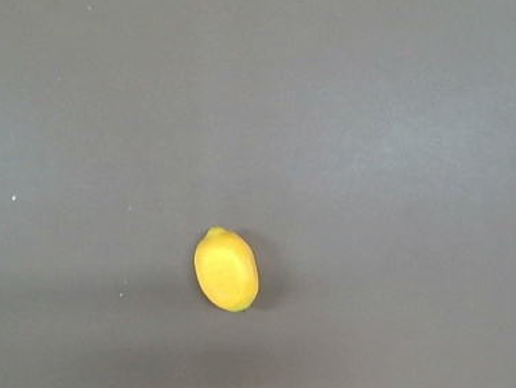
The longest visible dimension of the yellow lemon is 9 centimetres.
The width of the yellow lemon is 6 centimetres.
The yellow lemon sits 54 centimetres from the camera.
